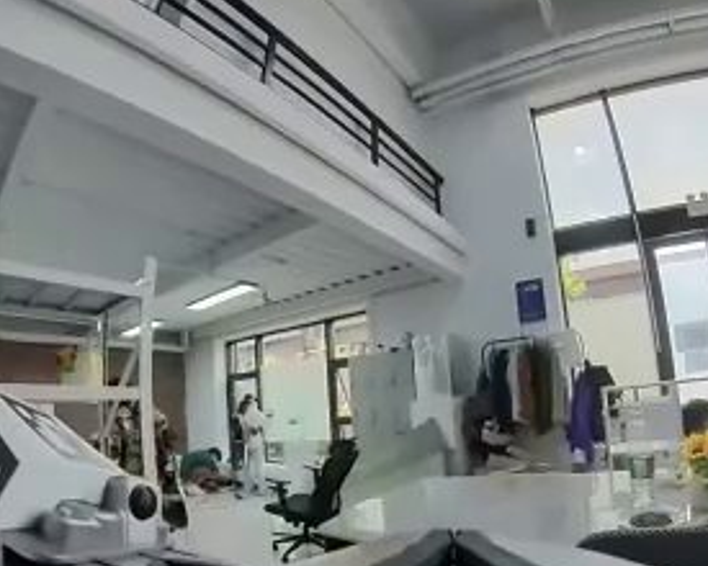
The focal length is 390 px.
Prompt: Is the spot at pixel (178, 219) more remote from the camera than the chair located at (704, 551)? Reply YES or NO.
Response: YES

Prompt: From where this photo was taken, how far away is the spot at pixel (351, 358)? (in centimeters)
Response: 475.6 cm

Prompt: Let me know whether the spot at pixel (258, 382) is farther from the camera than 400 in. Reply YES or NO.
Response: NO

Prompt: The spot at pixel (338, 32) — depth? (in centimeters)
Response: 388.5 cm

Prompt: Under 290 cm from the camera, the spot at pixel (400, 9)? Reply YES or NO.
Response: NO

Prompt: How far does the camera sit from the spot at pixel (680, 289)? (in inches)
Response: 122.9 in

